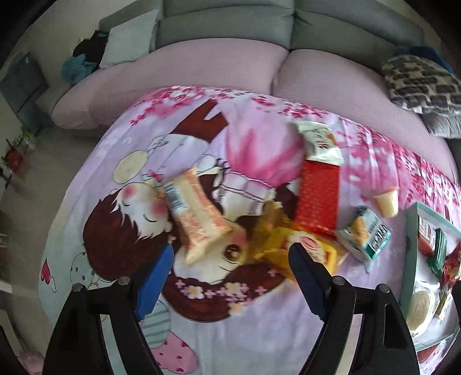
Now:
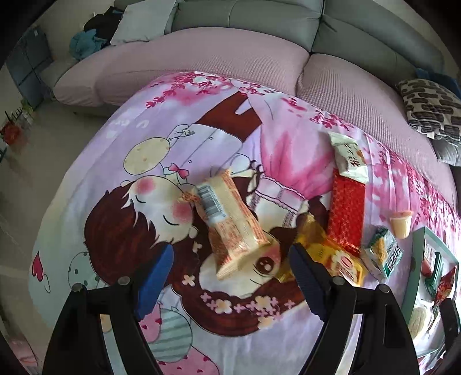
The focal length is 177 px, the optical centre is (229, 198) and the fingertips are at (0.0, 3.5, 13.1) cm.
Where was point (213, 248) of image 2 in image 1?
[181, 237]
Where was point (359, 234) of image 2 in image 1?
[333, 216]
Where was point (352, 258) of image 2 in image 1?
[319, 239]
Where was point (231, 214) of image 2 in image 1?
[191, 205]
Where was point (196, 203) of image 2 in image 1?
[166, 200]
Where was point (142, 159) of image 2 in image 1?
[126, 170]
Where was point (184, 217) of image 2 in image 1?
[160, 214]
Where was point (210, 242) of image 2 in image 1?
[179, 233]
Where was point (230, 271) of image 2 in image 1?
[197, 257]
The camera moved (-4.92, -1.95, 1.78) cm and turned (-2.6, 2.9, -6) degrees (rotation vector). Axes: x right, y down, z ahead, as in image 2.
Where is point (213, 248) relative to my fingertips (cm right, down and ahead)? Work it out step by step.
Same point in image 1: (181, 237)
Lens distortion: small
With the camera's turn undone = (181, 237) rotated by (2.6, -2.9, 6) degrees = (168, 223)
Shift in x = 168 - 213 = -45 px
Pixels from centre = 168 - 229 = -61 px
Depth = (focal length * move right - pixels from centre * move ahead) / shift = (177 * (-4.92) - (-61) * 1.78) / (-45) = (-870.84 - (-108.58)) / (-45) = -762.26 / (-45) = 16.9 cm
Right of the camera = (x - centre x) * depth / focal length = (213 - 229) * 16.9 / 177 = -1.5 cm
Down from the camera = (y - centre y) * depth / focal length = (248 - 198) * 16.9 / 177 = 4.8 cm
Offset = (right, down, depth) - fingertips = (-1.5, 4.8, 16.9) - (0.0, 3.5, 13.1) = (-1.5, 1.3, 3.8) cm
Between the fingers? no
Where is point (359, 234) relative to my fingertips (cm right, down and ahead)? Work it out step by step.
Same point in image 1: (333, 216)
Lens distortion: too large to triangulate
Depth by eye ≈ 17.4 cm
Right of the camera ≈ 16.1 cm
Down from the camera ≈ 4.4 cm
Offset = (right, down, depth) - fingertips = (16.1, 4.4, 17.4) - (0.0, 3.5, 13.1) = (16.1, 0.9, 4.3) cm
Between the fingers? no
